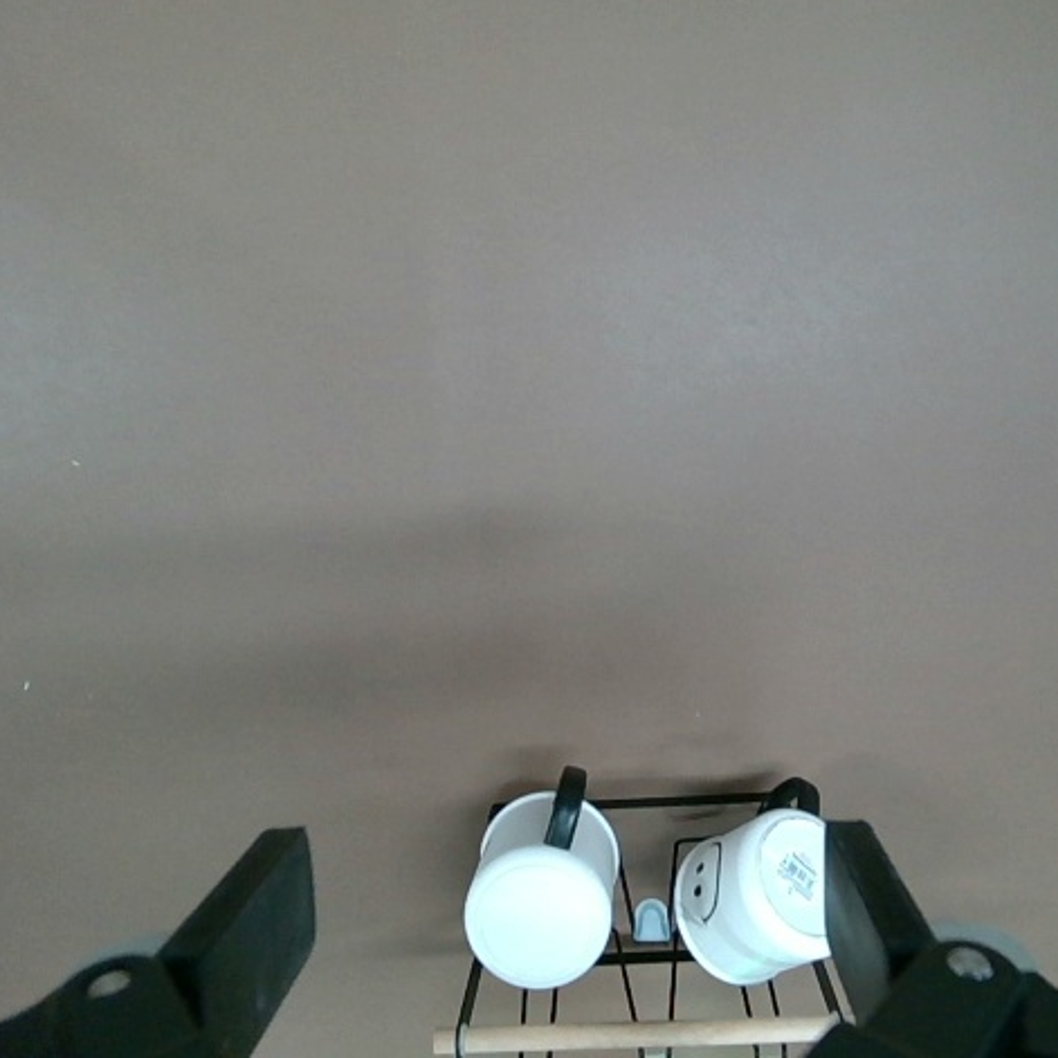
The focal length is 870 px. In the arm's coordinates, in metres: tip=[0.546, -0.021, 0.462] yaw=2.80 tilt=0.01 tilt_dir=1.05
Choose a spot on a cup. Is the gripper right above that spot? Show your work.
Cup: pixel (540, 895)
Going straight down, the gripper lands at: (607, 523)
Gap right in the picture ~ -0.041 m
Gap up in the picture ~ -0.199 m
Picture right, in the arm's axes = (cos(yaw), sin(yaw)) = (cos(2.80), sin(2.80)) = (-0.942, 0.335)
Picture up, in the arm's axes = (-sin(yaw), cos(yaw)) = (-0.335, -0.942)
Move = gap right * picture right + gap up * picture up = -0.041 * (-0.942, 0.335) + (-0.199) * (-0.335, -0.942) = (0.105, 0.174) m
Goal = tip + move = (0.546, -0.021) + (0.105, 0.174) = (0.651, 0.153) m
Distance to move = sqrt(0.105**2 + 0.174**2) = 0.203 m
Lined up (within 0.02 m)? 0.203 >= 0.02, so no
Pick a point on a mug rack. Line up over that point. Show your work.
Mug rack: pixel (764, 1025)
Going straight down, the gripper lands at: (607, 523)
Gap right in the picture ~ 0.091 m
Gap up in the picture ~ -0.282 m
Picture right, in the arm's axes = (cos(yaw), sin(yaw)) = (cos(2.80), sin(2.80)) = (-0.942, 0.335)
Picture up, in the arm's axes = (-sin(yaw), cos(yaw)) = (-0.335, -0.942)
Move = gap right * picture right + gap up * picture up = 0.091 * (-0.942, 0.335) + (-0.282) * (-0.335, -0.942) = (0.009, 0.296) m
Goal = tip + move = (0.546, -0.021) + (0.009, 0.296) = (0.555, 0.275) m
Distance to move = sqrt(0.009**2 + 0.296**2) = 0.296 m
Lined up before moving (within 0.02 m)? 0.296 >= 0.02, so no
